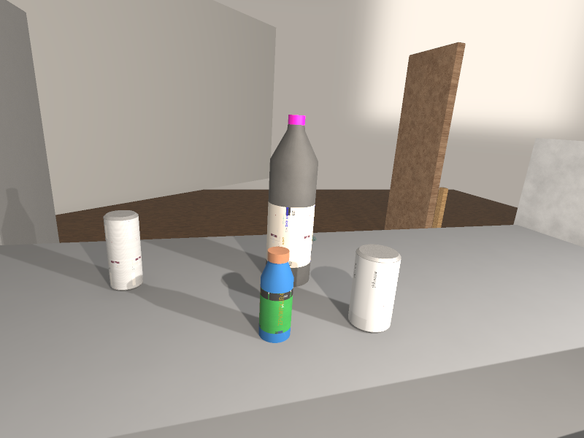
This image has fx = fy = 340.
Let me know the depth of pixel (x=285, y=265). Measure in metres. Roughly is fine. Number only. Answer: 0.45
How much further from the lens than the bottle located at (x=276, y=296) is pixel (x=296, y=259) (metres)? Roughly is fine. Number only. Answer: 0.17
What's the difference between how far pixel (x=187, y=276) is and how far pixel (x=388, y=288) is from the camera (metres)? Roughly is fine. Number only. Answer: 0.17
